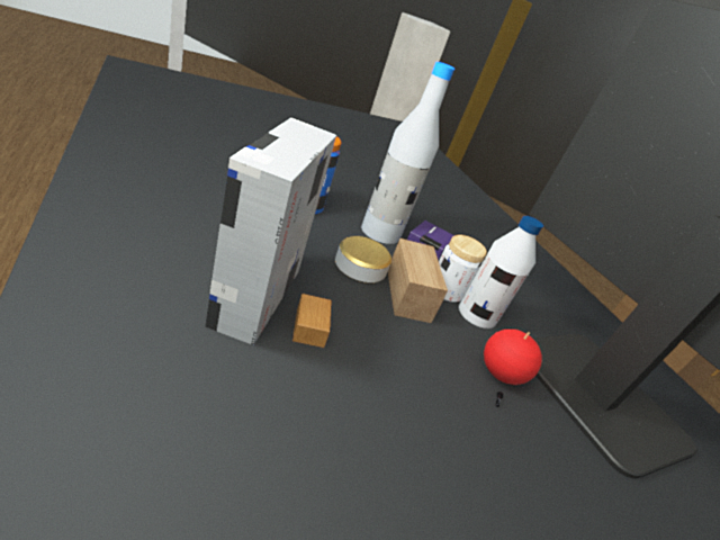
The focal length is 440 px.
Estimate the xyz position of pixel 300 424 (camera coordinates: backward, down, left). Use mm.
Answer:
(-440, 155, 59)

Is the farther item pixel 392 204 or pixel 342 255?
pixel 392 204

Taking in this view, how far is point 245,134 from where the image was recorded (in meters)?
1.01

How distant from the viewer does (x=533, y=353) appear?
21.72 inches

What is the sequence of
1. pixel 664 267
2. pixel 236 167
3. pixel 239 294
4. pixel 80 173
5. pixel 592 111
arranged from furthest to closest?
1. pixel 80 173
2. pixel 592 111
3. pixel 664 267
4. pixel 239 294
5. pixel 236 167

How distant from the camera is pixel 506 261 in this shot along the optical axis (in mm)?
613

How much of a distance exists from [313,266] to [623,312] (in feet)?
5.69

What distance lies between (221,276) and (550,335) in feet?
1.74

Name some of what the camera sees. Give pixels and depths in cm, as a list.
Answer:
- block (312, 321): 52.4 cm
- can (362, 259): 66.1 cm
- monitor (642, 233): 56.7 cm
- box (266, 225): 42.1 cm

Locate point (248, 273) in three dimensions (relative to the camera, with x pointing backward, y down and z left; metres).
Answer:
(-0.454, 0.004, 0.115)

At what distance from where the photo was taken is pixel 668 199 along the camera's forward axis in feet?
1.77

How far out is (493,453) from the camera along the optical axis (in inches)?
19.05

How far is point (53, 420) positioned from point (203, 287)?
222 mm

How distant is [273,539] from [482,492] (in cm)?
21.2

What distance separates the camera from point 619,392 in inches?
22.31

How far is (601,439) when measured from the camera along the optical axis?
539mm

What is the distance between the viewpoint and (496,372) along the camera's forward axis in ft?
1.85
